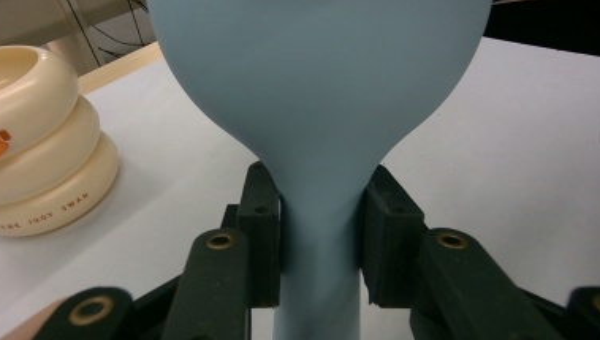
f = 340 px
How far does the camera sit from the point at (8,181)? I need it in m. About 0.195 meters.
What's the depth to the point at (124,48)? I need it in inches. About 64.1 inches.
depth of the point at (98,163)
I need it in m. About 0.241 meters.
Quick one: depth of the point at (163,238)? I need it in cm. About 22.9 centimeters.
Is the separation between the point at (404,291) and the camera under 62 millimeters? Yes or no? No.
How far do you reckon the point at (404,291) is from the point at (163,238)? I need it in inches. About 7.5 inches.
